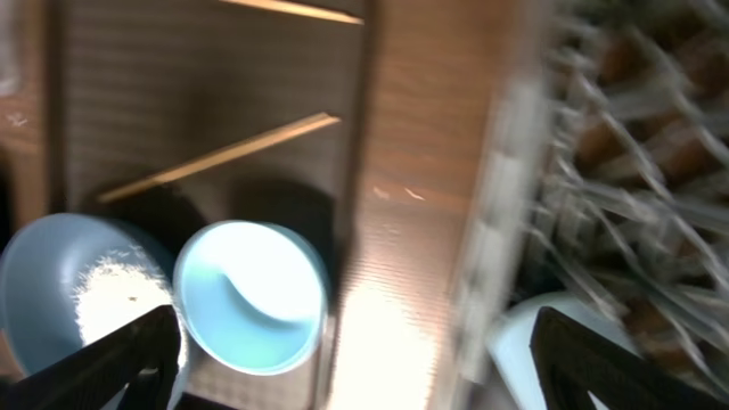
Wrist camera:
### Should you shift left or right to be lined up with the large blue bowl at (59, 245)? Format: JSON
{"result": "left"}

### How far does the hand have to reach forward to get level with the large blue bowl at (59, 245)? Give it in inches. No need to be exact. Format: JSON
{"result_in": 9}

